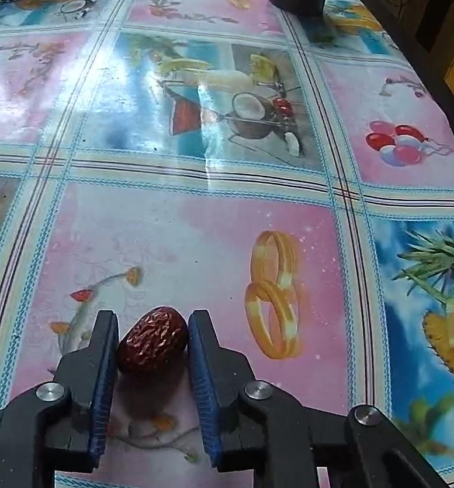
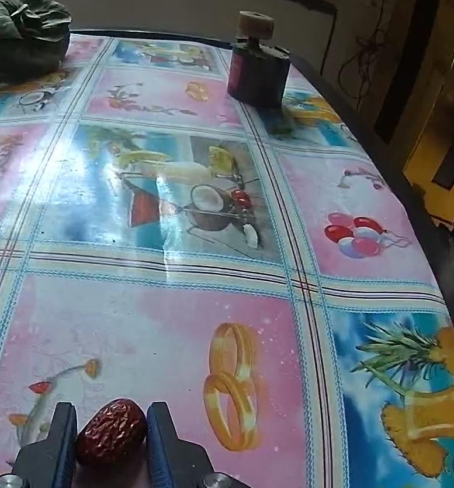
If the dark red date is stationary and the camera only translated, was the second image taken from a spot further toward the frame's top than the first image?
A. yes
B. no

A

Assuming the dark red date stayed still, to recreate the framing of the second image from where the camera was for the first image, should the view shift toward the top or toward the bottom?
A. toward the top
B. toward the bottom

A

